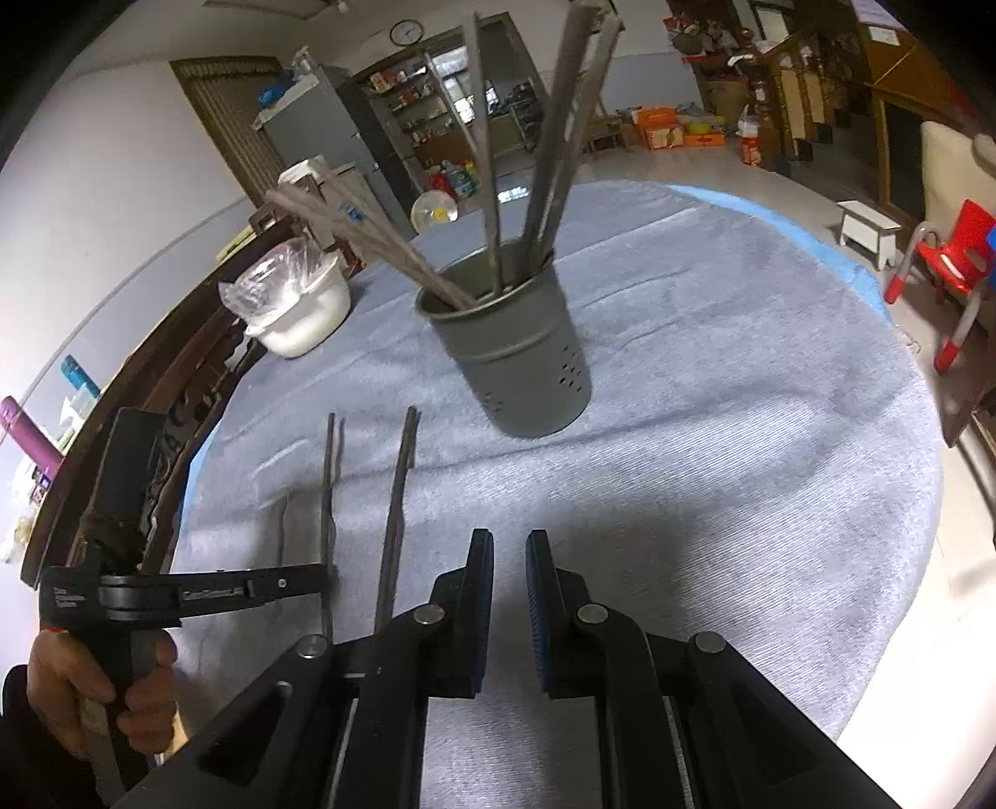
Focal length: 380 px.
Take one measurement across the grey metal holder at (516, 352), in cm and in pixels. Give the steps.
Physical size ≈ 12.1 cm
Edge pixels: (466, 256), (574, 419)
Size in pixels = √((574 - 466)² + (419 - 256)²) = 196 px
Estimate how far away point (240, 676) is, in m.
0.197
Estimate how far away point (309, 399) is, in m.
0.409
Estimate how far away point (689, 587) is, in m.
0.151
